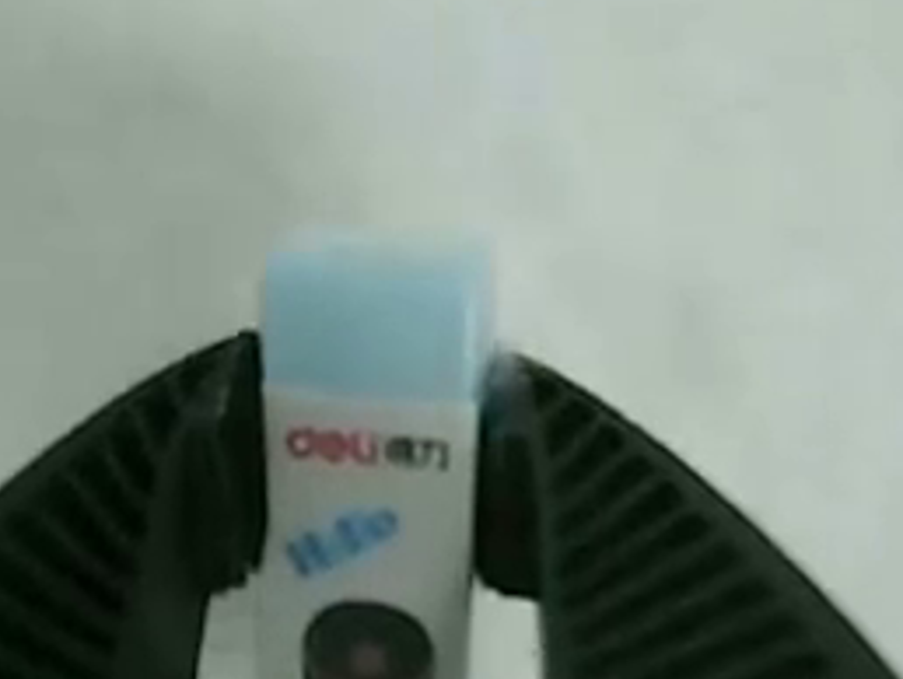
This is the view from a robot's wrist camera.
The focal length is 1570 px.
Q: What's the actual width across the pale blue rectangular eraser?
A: 0.5 inches
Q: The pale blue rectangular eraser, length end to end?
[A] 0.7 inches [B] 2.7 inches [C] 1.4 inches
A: [A]
